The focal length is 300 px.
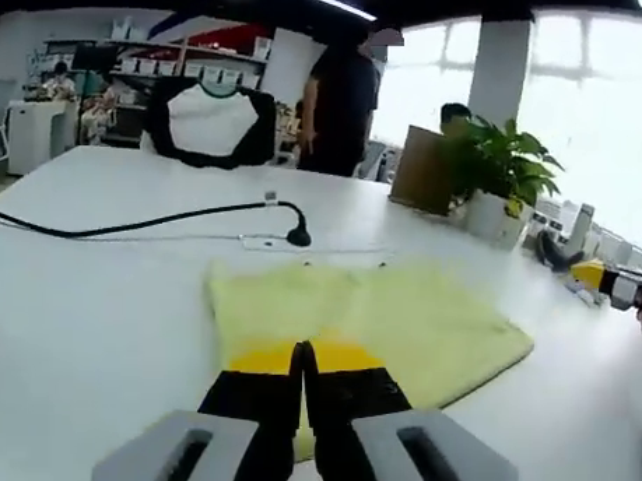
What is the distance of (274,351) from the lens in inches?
3.78

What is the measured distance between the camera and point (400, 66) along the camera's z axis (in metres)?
3.475

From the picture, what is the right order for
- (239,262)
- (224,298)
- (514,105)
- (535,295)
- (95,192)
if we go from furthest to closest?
1. (514,105)
2. (535,295)
3. (95,192)
4. (239,262)
5. (224,298)

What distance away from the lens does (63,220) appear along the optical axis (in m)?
0.288

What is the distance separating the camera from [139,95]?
3624 millimetres

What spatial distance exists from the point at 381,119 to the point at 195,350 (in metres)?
4.227

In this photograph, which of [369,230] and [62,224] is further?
[369,230]

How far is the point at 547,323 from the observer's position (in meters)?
0.362

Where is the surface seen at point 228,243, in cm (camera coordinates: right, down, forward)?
(-12.4, 0.6, 38.3)

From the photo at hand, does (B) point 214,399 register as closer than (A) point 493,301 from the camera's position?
Yes

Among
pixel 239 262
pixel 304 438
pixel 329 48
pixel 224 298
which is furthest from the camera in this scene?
pixel 329 48

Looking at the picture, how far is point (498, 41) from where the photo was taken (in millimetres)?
2011

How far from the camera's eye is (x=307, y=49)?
437.8 cm

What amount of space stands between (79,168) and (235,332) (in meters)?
0.579

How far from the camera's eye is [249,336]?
0.224 metres

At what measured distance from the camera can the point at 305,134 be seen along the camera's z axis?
1.600 metres

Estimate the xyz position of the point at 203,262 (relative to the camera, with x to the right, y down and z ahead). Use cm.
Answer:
(-13.6, 2.7, 32.5)

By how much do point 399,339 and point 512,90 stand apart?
9.177 ft

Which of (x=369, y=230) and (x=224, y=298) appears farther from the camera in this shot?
(x=369, y=230)

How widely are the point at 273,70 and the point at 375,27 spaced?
11.468 ft

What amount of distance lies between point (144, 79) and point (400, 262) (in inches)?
195.79

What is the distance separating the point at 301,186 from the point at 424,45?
11.554ft

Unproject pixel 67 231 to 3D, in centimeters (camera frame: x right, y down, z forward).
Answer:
(-32.0, -0.1, 27.2)
